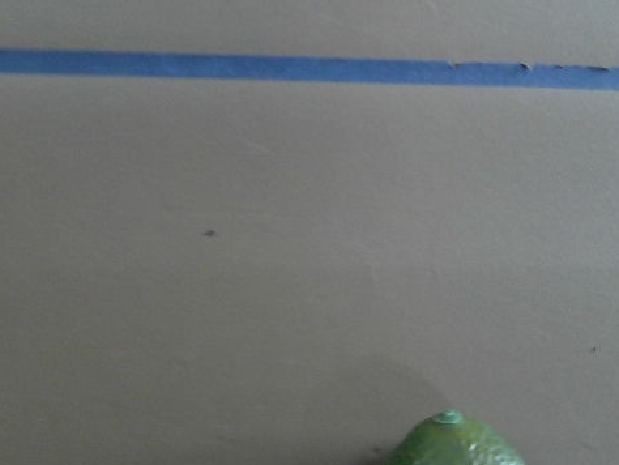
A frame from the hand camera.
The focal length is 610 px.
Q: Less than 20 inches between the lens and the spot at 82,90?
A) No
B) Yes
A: B
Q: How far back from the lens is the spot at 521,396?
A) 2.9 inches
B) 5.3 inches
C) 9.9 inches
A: C
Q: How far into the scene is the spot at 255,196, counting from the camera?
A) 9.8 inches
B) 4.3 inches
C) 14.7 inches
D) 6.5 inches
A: A
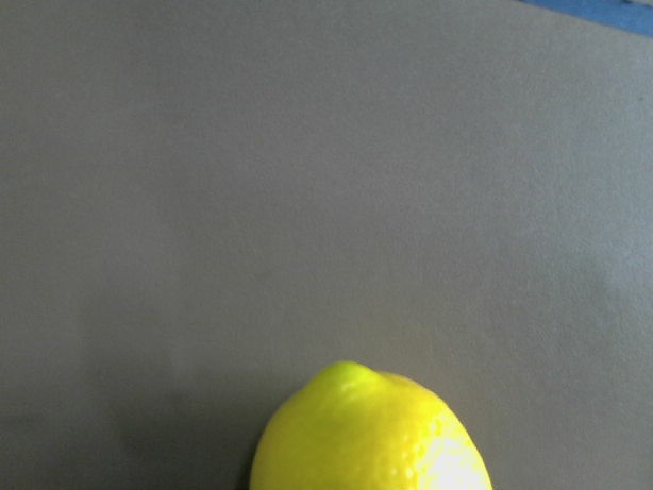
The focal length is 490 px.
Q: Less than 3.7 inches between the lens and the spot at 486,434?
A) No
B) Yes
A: A
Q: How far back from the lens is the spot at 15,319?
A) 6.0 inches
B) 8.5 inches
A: A
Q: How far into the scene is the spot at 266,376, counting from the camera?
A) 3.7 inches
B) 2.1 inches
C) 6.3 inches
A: C
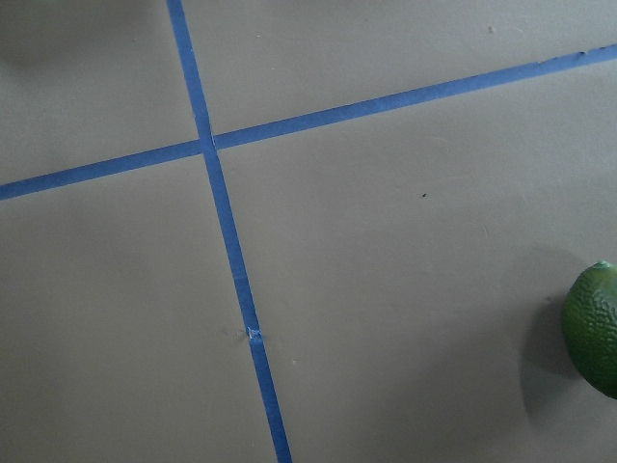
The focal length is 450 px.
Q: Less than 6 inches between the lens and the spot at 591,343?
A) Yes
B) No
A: B
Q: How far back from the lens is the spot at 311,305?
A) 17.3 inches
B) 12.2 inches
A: B
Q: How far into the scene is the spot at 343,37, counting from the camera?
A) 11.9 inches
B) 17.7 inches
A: A
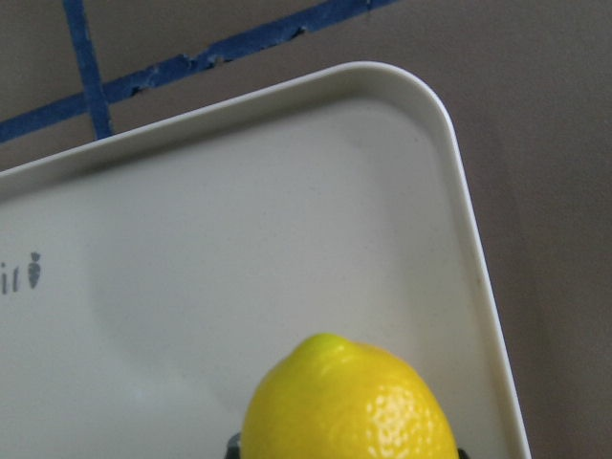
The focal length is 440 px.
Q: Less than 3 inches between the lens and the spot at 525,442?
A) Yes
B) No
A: B
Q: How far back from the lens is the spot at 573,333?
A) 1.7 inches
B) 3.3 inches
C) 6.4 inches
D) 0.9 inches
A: C
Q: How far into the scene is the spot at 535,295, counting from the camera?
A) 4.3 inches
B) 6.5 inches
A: B
